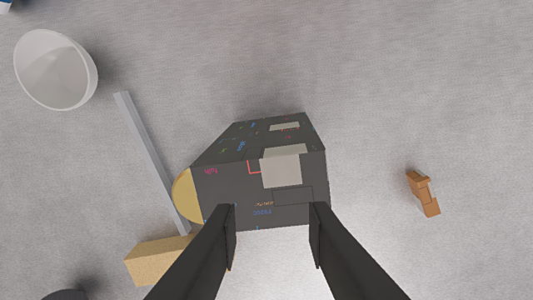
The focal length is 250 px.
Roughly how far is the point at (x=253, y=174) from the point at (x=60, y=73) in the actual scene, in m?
0.310 metres.
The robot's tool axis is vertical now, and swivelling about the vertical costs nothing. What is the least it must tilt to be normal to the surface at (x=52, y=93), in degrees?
61 deg.
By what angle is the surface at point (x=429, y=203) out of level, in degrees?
1 deg.
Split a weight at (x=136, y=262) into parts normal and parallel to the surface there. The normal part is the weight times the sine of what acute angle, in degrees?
89 deg.
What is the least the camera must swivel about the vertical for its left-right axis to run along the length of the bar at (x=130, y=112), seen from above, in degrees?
72 deg.
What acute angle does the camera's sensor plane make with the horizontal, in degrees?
18 deg.
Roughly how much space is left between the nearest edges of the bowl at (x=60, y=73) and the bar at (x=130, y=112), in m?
0.018 metres.
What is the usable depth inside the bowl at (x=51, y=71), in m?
0.034 metres.
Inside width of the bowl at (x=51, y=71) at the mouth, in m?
0.083 metres.
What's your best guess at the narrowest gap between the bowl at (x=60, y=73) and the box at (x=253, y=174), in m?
0.161 metres.
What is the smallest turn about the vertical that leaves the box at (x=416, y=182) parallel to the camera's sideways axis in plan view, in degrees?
65 deg.
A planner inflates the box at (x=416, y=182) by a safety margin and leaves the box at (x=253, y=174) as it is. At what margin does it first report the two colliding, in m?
0.129 metres.
